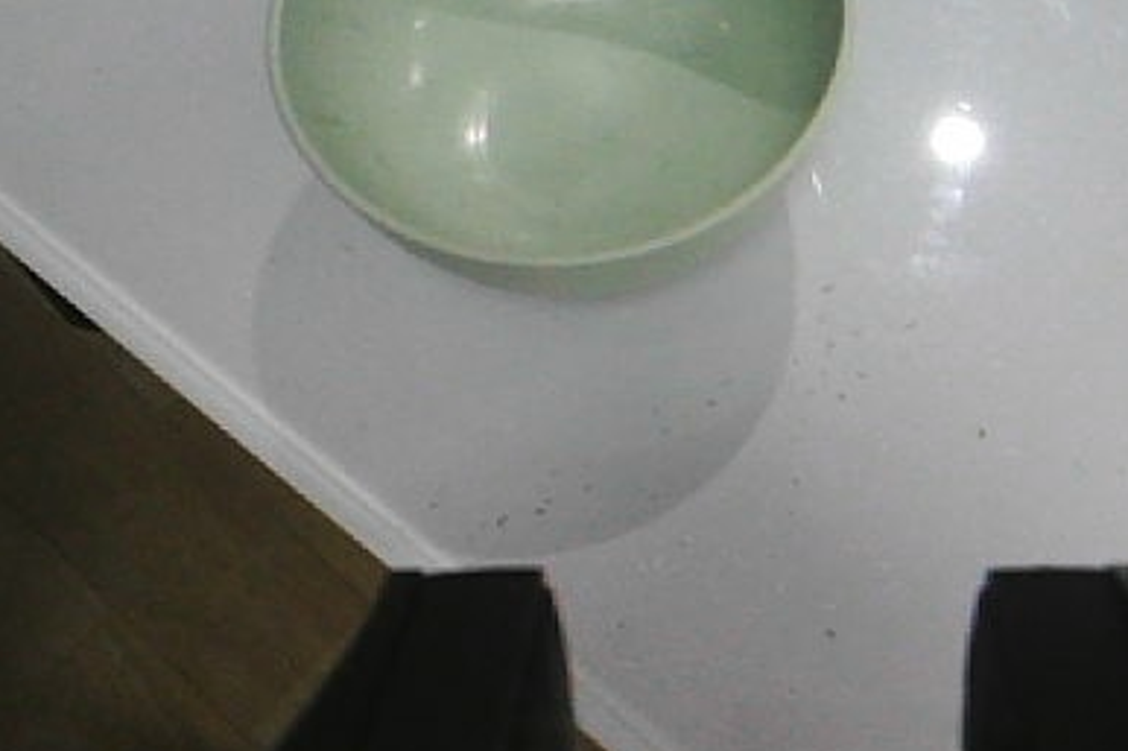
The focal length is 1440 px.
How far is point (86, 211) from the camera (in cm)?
37.4
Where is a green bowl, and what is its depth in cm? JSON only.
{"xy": [556, 39], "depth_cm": 37.9}
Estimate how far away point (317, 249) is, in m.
0.368
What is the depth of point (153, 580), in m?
1.101
